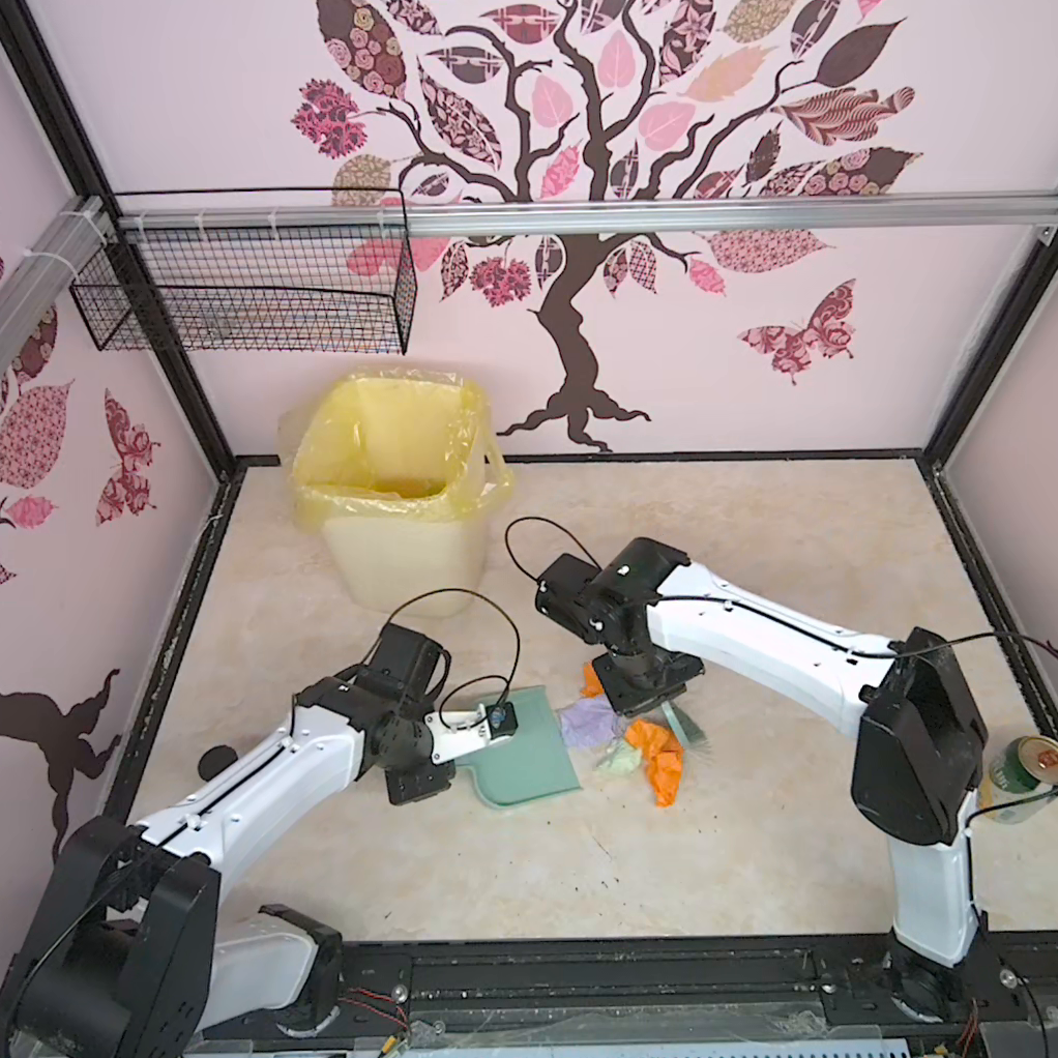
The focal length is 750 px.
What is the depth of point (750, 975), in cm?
77.6
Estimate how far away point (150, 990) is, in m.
0.408
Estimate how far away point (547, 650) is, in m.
1.018
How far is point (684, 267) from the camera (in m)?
1.029
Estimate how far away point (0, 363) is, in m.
0.719
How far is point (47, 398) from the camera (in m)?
0.840
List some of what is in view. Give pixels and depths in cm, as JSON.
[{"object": "black wire basket", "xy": [229, 270], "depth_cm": 95.7}, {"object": "aluminium rail bar", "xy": [65, 264], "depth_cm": 81.2}]
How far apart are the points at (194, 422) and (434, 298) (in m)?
0.430
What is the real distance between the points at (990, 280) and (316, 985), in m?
1.189
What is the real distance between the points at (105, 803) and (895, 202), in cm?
123.8
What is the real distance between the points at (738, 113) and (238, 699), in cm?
94.1
